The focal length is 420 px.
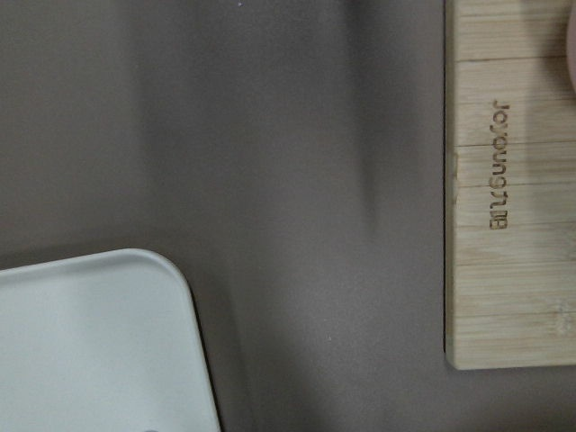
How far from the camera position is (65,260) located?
0.256 m

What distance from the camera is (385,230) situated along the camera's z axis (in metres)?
0.250

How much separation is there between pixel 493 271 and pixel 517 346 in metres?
0.048

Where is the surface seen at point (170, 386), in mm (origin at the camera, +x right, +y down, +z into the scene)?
(-76, 110, 266)

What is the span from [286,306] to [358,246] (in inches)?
2.29

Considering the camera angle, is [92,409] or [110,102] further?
[92,409]

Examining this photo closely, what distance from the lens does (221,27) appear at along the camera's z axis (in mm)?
238

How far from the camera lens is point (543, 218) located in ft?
0.755

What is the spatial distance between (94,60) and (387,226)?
19.8 cm

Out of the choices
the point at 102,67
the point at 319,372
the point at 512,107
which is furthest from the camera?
the point at 319,372

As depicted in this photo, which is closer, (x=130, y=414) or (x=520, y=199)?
(x=520, y=199)

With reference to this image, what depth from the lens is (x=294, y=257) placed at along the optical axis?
0.834 feet

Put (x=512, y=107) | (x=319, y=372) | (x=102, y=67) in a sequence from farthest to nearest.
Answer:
(x=319, y=372) → (x=102, y=67) → (x=512, y=107)

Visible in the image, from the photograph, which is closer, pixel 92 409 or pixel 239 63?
pixel 239 63

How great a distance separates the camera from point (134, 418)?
0.270 m

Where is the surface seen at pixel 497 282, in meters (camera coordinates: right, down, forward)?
(0.118, 0.038, 0.236)

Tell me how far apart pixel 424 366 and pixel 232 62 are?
0.218 metres

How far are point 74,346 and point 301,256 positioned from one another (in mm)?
156

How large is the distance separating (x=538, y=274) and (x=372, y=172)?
0.110m

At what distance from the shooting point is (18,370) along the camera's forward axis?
269 mm

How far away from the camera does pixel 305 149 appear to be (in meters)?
0.245

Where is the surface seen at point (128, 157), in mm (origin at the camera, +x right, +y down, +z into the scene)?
(-96, -34, 249)

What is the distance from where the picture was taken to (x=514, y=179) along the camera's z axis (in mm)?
228
